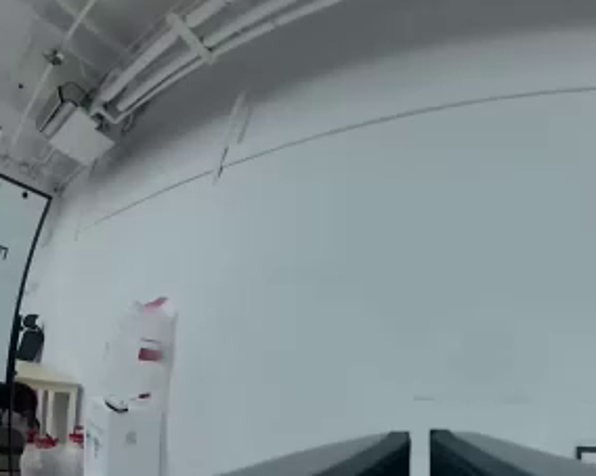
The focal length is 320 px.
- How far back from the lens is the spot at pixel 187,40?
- 1.76 meters.
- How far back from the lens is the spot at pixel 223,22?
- 1.68 meters.
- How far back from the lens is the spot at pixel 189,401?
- 1.45 meters.
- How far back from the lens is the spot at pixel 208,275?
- 1.64 meters.
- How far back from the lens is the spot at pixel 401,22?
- 1.50 meters.
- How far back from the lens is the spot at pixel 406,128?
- 1.20 meters.
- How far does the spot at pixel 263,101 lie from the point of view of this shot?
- 1.93 meters.
